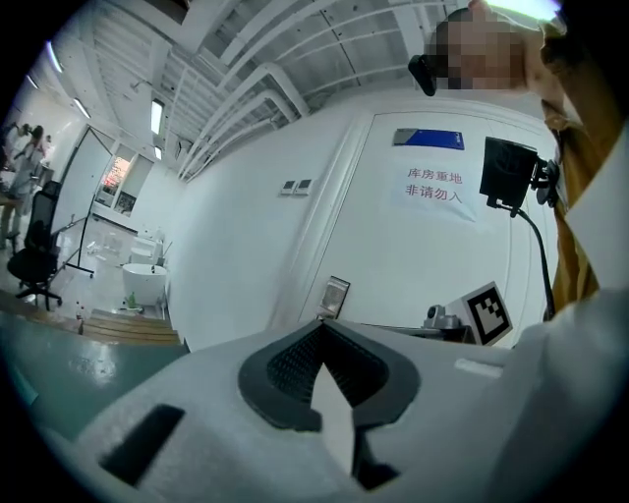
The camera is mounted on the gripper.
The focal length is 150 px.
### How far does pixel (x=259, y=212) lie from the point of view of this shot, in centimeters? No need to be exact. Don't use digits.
eighty-one centimetres

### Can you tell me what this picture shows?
A fisheye view of a white-walled indoor space with exposed ceiling pipes, a door bearing a sign in red Chinese characters, a black office chair on the left, and a person with a blurred face on the right.

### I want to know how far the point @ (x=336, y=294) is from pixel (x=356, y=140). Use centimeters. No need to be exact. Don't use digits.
sixty-nine centimetres

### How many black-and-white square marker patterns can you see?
There is one black-and-white marker pattern.

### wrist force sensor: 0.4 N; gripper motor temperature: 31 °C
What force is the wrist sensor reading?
0.4 N

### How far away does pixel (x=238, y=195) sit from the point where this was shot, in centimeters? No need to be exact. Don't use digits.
one hundred four centimetres

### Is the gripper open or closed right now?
I can't tell from this view.

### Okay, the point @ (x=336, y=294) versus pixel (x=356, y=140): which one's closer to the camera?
the point @ (x=336, y=294)

